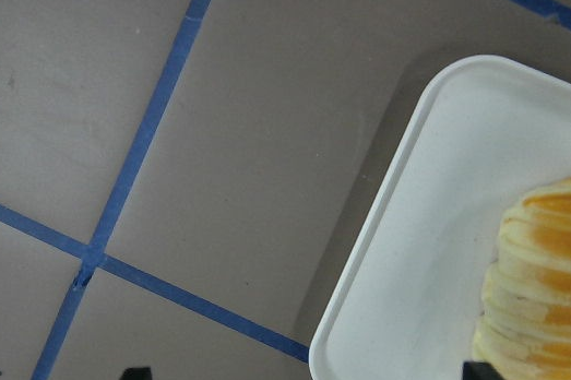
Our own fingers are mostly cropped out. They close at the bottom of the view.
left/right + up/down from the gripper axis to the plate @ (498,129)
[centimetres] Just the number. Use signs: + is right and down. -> 11.6, -7.9
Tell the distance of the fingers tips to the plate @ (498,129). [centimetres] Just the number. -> 19.1
